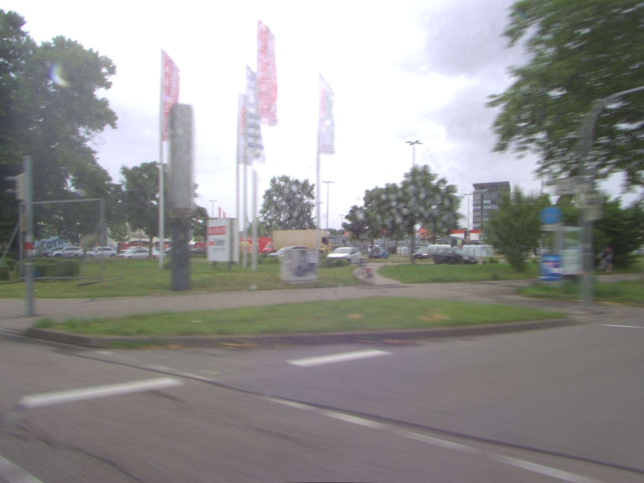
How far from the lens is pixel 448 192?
2867cm

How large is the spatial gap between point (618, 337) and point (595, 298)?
17.2ft

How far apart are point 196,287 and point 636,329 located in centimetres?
1212

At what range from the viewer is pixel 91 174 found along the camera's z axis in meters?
34.8

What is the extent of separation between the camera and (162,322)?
716 cm

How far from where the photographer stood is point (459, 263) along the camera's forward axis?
99.4 ft

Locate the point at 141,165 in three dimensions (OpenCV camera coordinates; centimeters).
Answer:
(-1558, -631, 3444)

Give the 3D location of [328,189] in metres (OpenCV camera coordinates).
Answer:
(1.14, -8.61, 68.19)

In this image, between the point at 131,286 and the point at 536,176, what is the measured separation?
53.8 feet

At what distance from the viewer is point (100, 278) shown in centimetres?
1490

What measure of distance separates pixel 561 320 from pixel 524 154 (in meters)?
10.4

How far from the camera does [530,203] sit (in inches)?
859

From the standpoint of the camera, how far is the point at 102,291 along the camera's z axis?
1206cm

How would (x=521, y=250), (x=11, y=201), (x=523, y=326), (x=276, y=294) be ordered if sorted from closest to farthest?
1. (x=523, y=326)
2. (x=276, y=294)
3. (x=521, y=250)
4. (x=11, y=201)

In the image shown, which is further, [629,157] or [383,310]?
[629,157]

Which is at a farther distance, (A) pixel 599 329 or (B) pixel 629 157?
(B) pixel 629 157

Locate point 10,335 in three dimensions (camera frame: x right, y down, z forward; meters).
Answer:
(-5.42, 1.57, 6.91)

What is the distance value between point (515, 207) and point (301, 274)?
46.4 ft

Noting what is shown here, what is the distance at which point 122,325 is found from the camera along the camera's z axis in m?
6.81

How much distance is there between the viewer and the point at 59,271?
1596 centimetres

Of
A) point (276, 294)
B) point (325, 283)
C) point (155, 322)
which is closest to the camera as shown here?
point (155, 322)

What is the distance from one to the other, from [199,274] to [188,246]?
8.31ft

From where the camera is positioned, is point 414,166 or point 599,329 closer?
point 599,329
